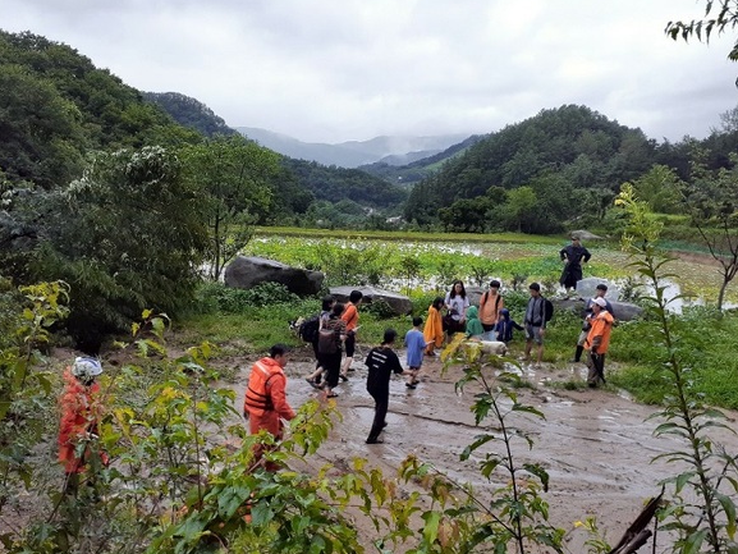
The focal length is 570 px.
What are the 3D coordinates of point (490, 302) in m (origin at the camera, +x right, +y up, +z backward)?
(2.36, -0.50, -11.04)

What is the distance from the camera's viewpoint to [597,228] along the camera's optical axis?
50.8 m

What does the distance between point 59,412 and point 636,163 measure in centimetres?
7452

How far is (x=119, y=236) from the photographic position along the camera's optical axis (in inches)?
471

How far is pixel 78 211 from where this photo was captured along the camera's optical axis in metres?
11.4

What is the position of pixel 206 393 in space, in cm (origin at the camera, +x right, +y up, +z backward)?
(-87, -63, -304)

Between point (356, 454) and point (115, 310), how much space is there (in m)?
6.84

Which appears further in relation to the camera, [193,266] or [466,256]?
[466,256]

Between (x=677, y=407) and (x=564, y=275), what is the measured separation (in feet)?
44.3

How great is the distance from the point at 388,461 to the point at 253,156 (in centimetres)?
1524

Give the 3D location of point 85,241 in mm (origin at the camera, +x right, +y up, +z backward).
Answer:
(-5729, 722, -11430)

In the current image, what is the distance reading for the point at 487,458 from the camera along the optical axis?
226 centimetres

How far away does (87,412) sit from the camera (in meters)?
2.93

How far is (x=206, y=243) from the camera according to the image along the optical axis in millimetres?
13890

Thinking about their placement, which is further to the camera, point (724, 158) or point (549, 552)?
point (724, 158)

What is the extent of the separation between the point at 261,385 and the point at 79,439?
2.63 m

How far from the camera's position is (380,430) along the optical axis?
24.1 ft

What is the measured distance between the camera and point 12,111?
933 inches

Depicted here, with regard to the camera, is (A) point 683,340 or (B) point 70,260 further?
(B) point 70,260

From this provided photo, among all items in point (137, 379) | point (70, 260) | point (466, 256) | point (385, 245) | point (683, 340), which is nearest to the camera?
point (683, 340)

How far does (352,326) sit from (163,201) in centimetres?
602

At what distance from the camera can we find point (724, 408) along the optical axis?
30.7 ft

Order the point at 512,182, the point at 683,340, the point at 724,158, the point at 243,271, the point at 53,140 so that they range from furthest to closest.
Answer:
1. the point at 512,182
2. the point at 724,158
3. the point at 53,140
4. the point at 243,271
5. the point at 683,340
